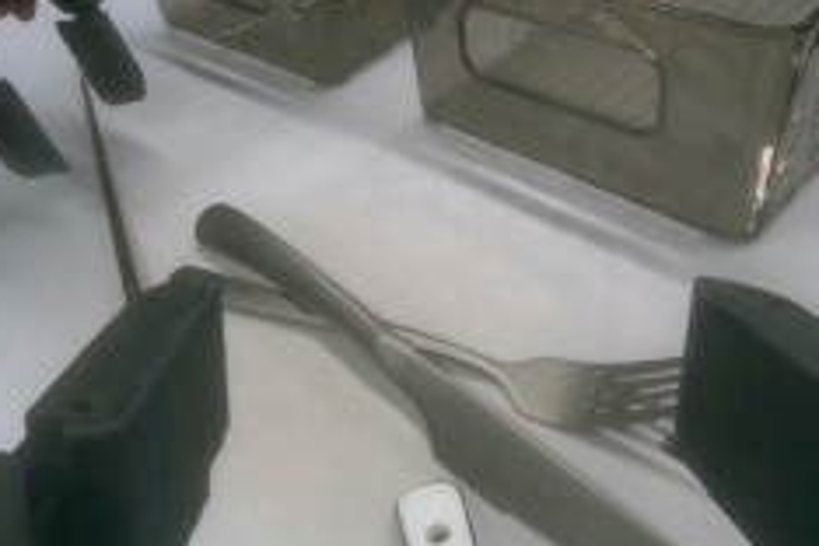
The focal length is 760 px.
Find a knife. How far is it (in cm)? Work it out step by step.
Location: (491, 453)
Endpoints: (471, 483), (516, 425)
Size in pixels = √((516 - 471)² + (483 - 425)²) = 73 px
Real size ≈ 2.0 cm
Depth = focal length · real size / size in pixels = 760 · 2.0 / 73 = 20.8 cm
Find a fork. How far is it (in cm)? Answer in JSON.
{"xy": [572, 393], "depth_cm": 21.8}
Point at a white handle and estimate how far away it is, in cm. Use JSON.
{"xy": [432, 512], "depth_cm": 19.3}
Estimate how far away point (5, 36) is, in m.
0.475
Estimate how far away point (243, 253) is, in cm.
28.3
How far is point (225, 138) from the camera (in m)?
0.350
